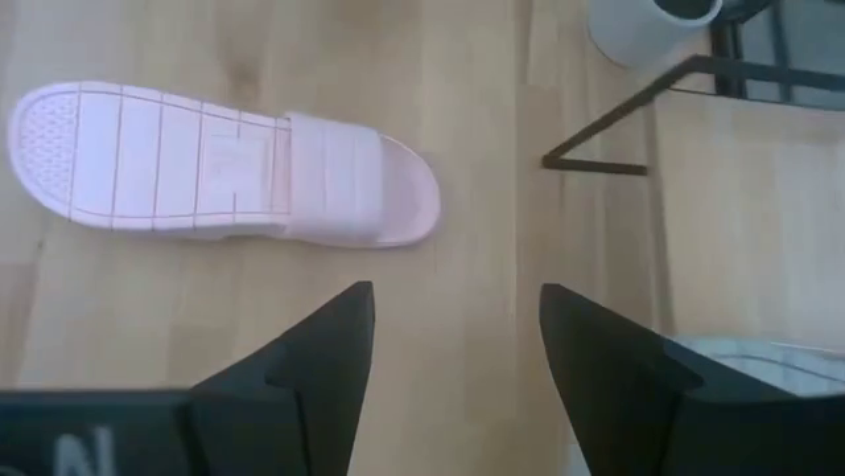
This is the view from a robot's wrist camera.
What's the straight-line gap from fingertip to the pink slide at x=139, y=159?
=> It measures 26.5 cm.
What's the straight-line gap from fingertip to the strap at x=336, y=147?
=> It measures 23.3 cm.
